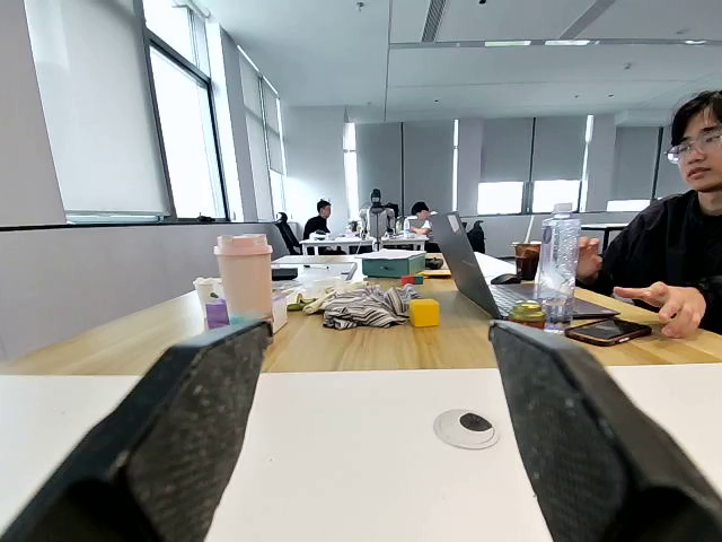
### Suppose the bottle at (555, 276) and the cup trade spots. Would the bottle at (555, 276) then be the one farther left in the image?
Yes.

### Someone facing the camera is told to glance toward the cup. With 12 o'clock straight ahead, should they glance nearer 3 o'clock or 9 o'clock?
3 o'clock.

